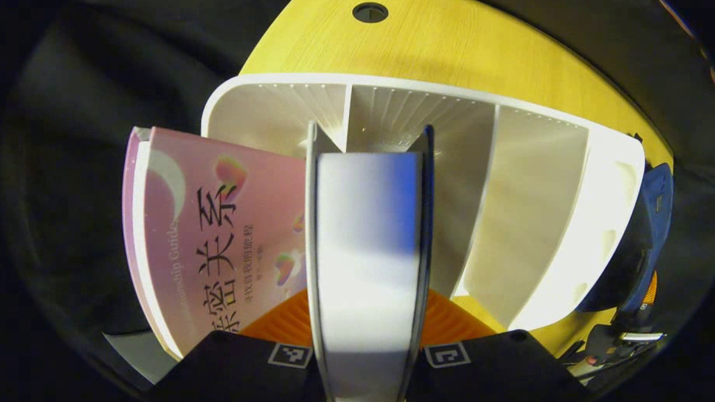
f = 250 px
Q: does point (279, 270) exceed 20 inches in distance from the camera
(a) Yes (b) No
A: b
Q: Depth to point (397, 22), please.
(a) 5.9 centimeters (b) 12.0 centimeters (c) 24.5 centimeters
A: c
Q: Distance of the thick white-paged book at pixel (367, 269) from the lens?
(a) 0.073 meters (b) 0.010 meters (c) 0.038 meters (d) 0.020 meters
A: a
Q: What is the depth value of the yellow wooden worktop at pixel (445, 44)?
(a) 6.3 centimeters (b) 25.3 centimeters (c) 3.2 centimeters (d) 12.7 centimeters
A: b
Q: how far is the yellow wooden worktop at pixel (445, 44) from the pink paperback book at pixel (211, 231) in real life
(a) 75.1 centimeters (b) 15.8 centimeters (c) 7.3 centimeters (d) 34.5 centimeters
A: d
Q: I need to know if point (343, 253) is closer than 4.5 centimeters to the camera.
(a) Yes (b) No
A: b
